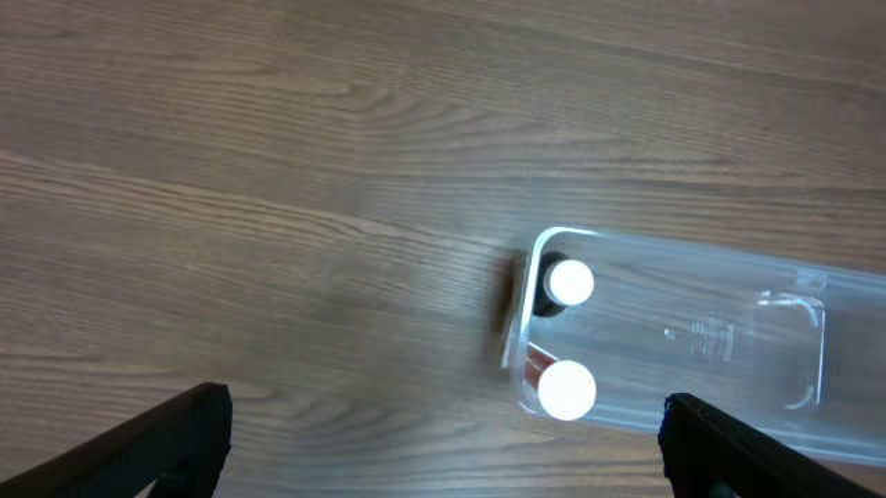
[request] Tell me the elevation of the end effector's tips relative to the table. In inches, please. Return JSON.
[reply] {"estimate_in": 12.1}
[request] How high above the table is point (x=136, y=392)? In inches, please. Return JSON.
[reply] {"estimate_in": 0.0}
